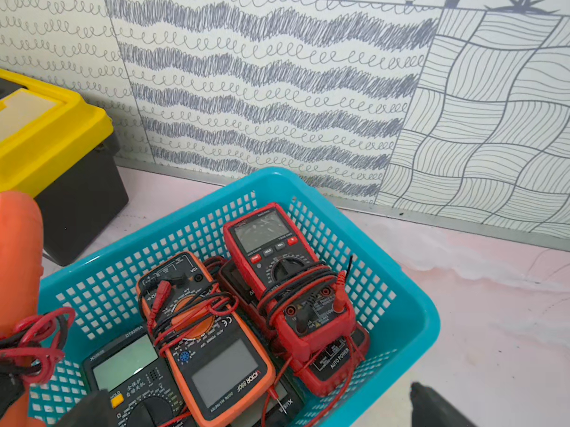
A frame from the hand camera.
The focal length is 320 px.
Input: In the camera image, is the red multimeter seen at <276, 262> up or down from the orange-cased multimeter seen at <212, 355>?
Options: up | down
Output: up
Input: Relative to the gripper, is the red multimeter seen at <276, 262> on the right or the left in this photo?
Options: right | left
Output: right
Input: In the camera view, which horizontal direction from the orange-cased multimeter seen at <212, 355> is the gripper in?
Options: left | right
Output: right
